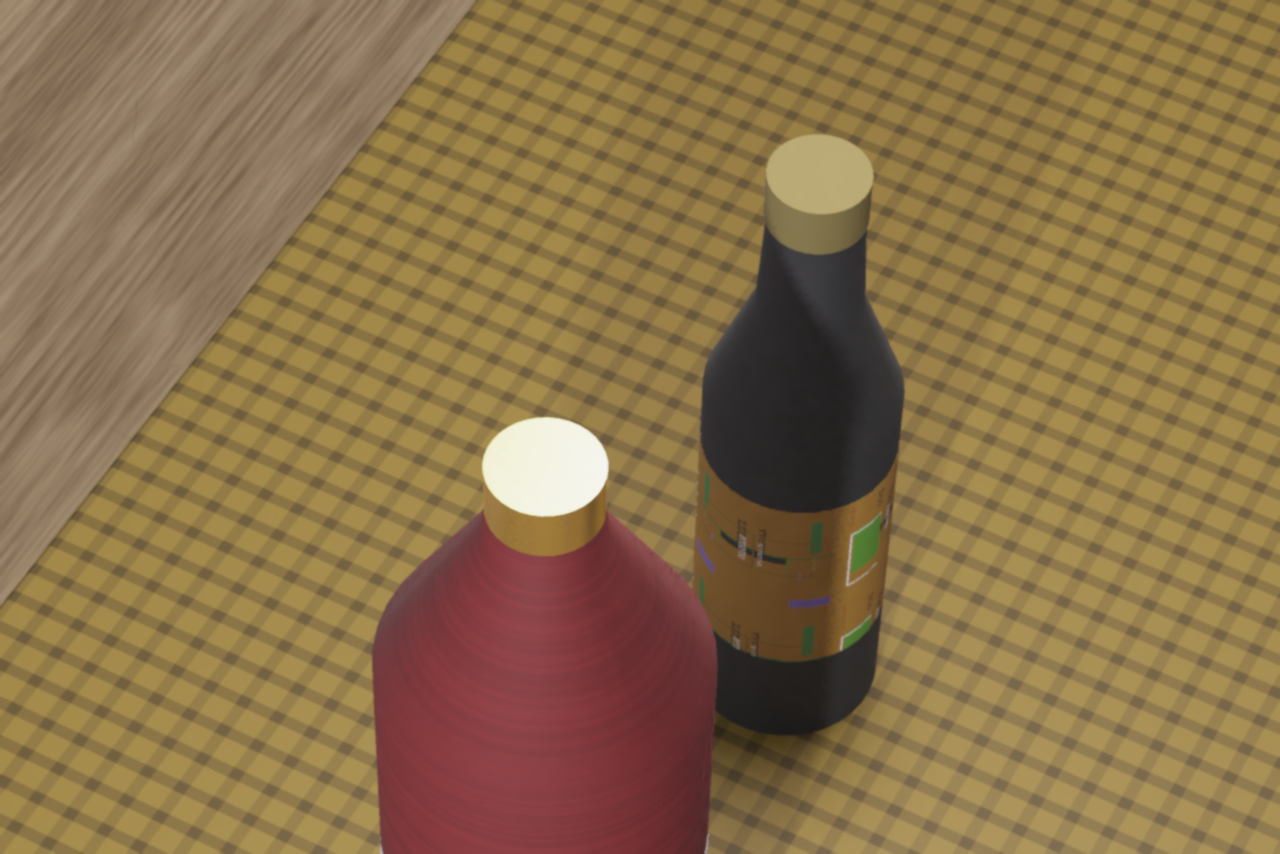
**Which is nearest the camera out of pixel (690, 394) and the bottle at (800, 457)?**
The bottle at (800, 457)

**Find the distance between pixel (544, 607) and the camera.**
Around 105 cm

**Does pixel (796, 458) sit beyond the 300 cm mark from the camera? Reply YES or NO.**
NO

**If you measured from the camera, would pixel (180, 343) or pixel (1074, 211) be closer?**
Pixel (1074, 211)

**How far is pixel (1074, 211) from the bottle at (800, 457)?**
Around 28 cm

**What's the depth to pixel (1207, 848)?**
Around 135 cm

